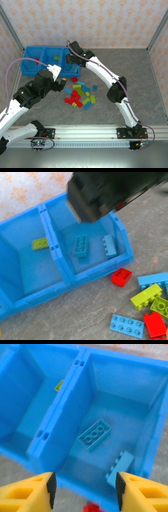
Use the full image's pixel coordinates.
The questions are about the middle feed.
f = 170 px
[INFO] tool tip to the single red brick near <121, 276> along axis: 27.4 centimetres
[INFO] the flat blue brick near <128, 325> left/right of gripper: right
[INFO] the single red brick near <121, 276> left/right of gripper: right
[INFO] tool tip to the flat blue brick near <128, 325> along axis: 18.4 centimetres
